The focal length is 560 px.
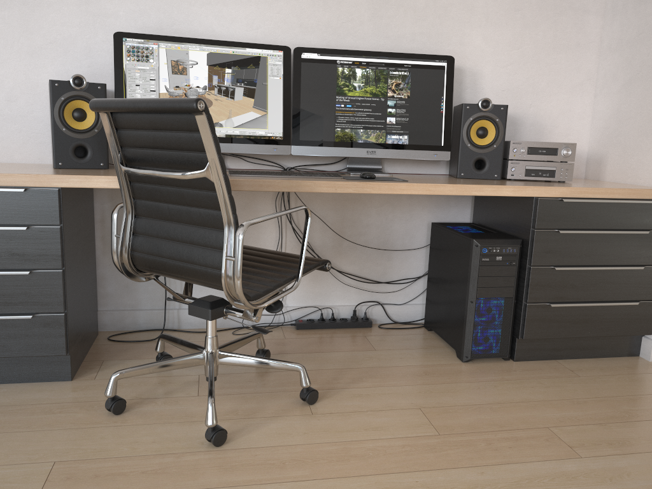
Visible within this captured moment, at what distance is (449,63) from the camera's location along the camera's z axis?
2.50 meters

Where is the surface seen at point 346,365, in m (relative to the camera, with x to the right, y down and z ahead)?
(0.08, 0.49, 2.29)

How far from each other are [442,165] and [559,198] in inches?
25.9

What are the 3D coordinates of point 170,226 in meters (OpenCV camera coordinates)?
(-0.49, -0.05, 1.77)

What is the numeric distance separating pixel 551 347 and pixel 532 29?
1.50 meters

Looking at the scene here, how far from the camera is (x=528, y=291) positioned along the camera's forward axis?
2302mm

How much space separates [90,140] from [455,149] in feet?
5.11

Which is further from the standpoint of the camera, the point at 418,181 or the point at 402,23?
the point at 402,23

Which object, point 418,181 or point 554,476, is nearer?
point 554,476

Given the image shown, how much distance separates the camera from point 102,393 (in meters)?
1.96

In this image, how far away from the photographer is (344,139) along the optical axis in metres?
2.48

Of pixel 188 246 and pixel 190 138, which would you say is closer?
pixel 190 138

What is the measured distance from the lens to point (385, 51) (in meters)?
2.47

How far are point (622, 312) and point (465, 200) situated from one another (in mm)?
865

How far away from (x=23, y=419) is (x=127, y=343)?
0.68m

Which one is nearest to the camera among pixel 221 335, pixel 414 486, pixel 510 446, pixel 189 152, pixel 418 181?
pixel 414 486

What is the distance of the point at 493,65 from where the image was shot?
8.89 ft

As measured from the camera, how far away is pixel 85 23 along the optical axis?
2335mm

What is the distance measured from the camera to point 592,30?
2773mm

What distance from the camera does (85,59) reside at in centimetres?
236

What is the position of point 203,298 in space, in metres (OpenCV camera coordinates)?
(-0.41, 0.18, 1.91)

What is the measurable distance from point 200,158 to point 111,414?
0.89 meters

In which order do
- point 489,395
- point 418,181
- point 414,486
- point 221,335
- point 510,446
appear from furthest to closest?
point 221,335 → point 418,181 → point 489,395 → point 510,446 → point 414,486
